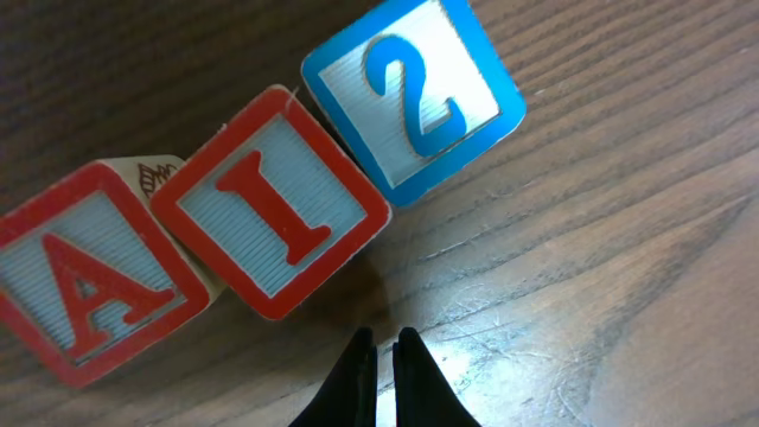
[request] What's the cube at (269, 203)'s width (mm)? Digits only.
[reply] 30
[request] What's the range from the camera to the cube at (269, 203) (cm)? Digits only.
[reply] 6
